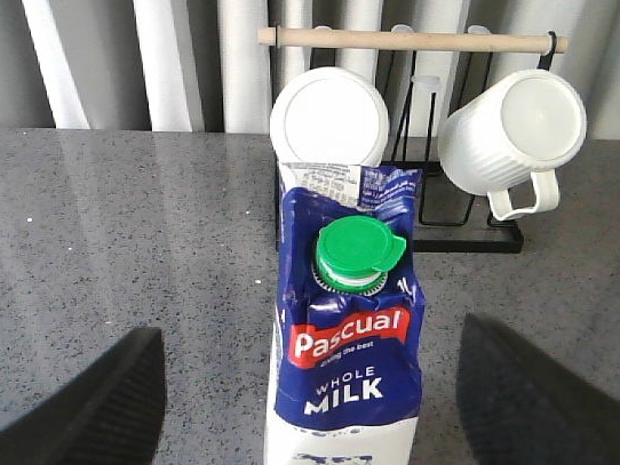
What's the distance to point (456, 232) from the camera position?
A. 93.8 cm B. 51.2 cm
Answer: B
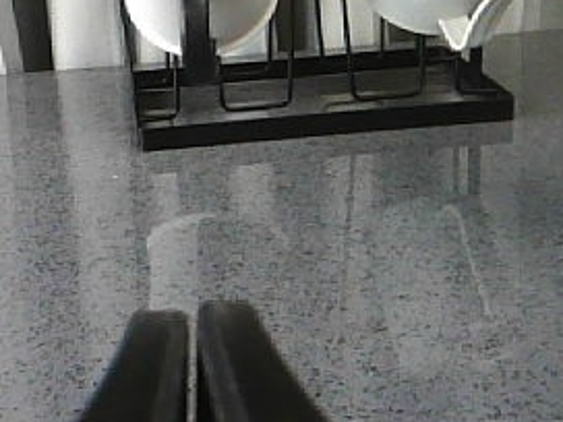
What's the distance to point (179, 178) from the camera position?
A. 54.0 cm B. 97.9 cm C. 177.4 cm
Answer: A
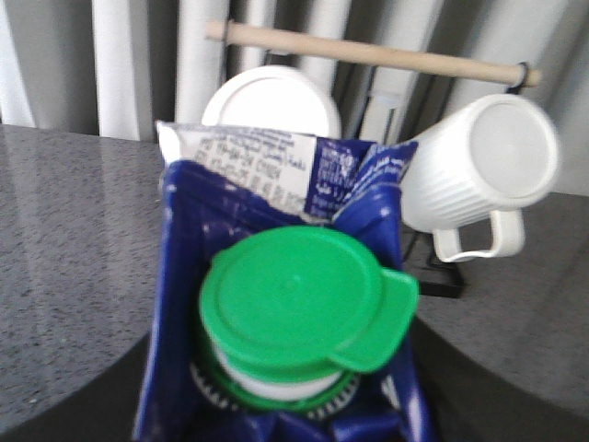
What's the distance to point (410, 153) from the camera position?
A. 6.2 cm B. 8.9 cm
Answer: B
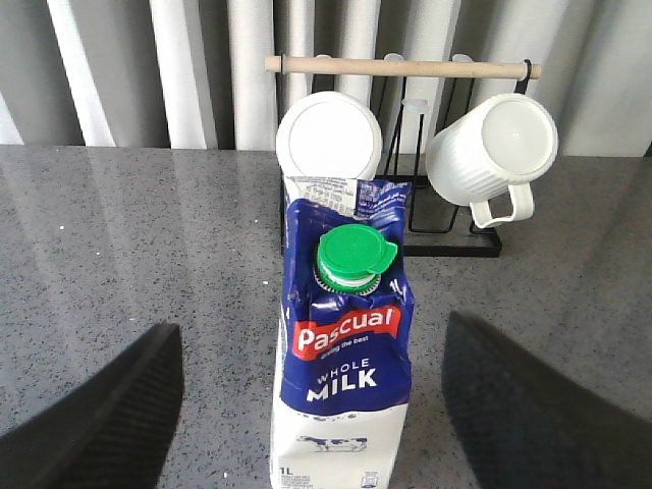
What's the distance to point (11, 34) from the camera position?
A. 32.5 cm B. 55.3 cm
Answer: B
